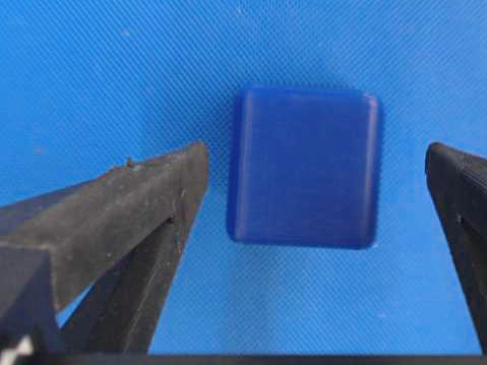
What depth would a depth sensor at the camera report for the blue block seen at (307, 143) in centimeters? Return JSON.
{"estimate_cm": 15.1}

How much jaw opening does the blue block seen at (307, 143) require in centimeters? Return JSON.
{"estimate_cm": 3.4}

